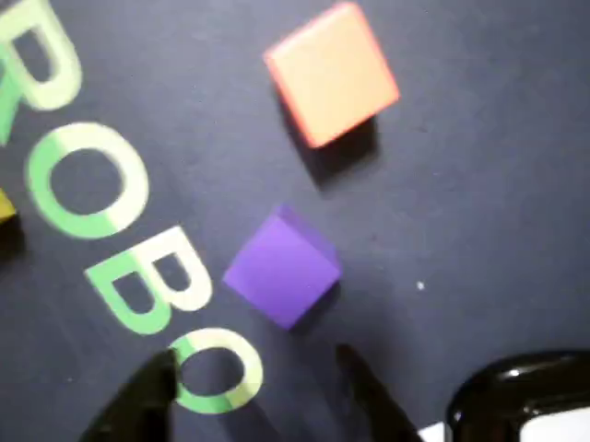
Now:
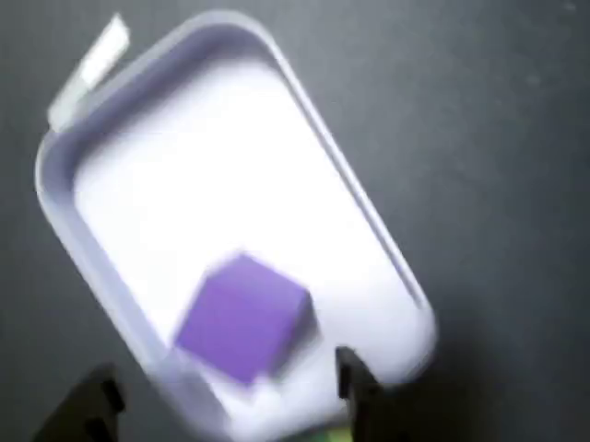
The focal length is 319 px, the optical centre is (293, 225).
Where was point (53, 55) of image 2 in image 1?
out of view
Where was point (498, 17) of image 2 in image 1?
out of view
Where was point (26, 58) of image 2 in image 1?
out of view
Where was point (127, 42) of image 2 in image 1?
out of view
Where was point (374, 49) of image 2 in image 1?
out of view
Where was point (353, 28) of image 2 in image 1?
out of view
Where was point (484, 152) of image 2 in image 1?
out of view
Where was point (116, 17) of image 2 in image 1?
out of view
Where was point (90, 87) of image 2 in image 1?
out of view
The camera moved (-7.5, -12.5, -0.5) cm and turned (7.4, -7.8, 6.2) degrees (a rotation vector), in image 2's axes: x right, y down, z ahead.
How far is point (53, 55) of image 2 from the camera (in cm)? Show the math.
Match in image 1: out of view, so can't triangulate
Depth by eye ≈ 11.9 cm
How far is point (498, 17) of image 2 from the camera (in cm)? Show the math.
Match in image 1: out of view, so can't triangulate
Depth by eye ≈ 9.2 cm
